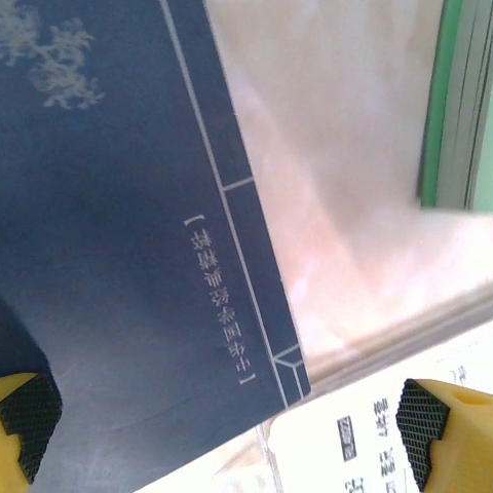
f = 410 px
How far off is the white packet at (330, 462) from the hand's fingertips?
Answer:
7.2 centimeters
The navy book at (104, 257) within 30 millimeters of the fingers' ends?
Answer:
no
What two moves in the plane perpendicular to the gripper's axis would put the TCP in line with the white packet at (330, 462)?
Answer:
right by 3.7 centimeters / down by 5.6 centimeters
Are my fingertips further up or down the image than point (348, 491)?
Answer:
up
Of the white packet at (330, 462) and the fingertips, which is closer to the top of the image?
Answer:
the fingertips
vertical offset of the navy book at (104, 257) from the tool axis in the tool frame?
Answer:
up by 3.0 centimeters
